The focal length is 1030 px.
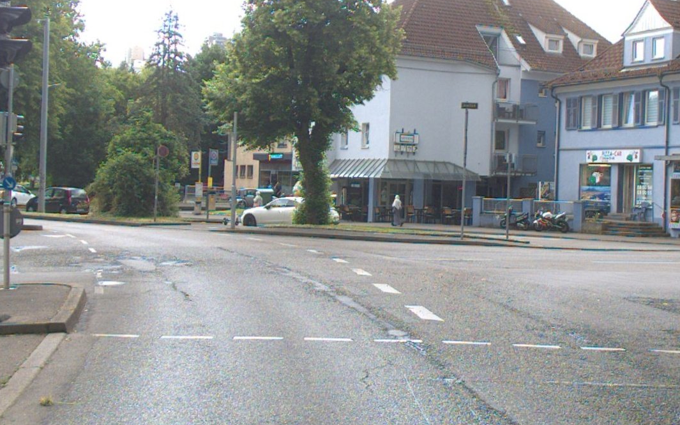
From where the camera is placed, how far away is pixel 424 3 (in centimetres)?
6088

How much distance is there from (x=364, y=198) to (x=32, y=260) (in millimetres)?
43984

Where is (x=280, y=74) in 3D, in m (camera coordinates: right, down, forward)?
(-2.16, -4.83, 37.79)

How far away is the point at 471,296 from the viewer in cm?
1514

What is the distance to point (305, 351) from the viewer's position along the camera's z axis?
9484 millimetres

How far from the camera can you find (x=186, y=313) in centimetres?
1230

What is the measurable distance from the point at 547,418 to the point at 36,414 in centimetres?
334

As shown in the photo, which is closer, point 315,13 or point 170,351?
point 170,351

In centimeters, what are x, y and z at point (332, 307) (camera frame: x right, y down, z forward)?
(-9, 115, 1323)

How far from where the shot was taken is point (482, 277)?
18.7 m

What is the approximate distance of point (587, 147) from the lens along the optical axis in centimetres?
5226

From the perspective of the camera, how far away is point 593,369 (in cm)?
904

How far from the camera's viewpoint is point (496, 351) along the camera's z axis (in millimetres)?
9829

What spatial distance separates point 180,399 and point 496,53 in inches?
2244

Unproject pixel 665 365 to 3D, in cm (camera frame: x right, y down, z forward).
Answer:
(294, 131, 923)

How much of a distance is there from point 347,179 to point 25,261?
45.9 m

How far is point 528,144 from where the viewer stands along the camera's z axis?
2384 inches

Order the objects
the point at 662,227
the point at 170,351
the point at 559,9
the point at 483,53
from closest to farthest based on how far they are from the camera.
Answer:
the point at 170,351
the point at 662,227
the point at 483,53
the point at 559,9

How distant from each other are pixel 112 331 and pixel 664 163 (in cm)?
4069

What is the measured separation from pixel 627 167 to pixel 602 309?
123ft

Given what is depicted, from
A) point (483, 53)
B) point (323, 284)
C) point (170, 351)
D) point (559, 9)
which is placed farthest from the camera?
point (559, 9)

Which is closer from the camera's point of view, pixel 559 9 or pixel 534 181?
pixel 534 181

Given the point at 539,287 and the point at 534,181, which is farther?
the point at 534,181
